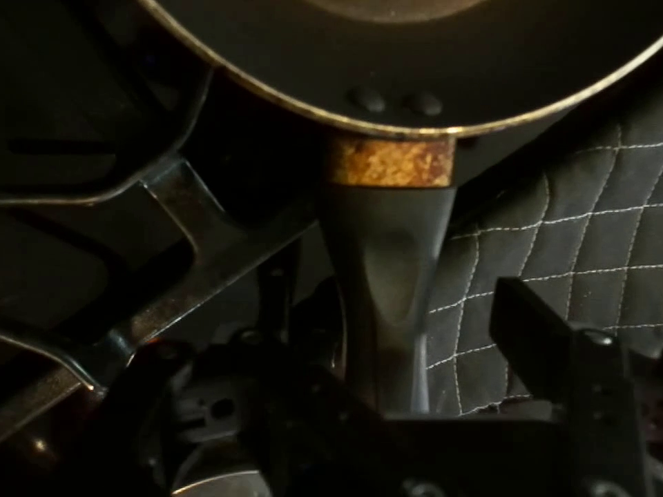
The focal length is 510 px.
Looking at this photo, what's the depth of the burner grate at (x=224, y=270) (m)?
0.21m
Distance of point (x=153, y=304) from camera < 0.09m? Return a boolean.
false
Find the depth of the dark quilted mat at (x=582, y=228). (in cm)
26cm
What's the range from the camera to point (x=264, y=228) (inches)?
8in
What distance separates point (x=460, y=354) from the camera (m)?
0.26m
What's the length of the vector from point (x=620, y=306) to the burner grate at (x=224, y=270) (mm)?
217mm
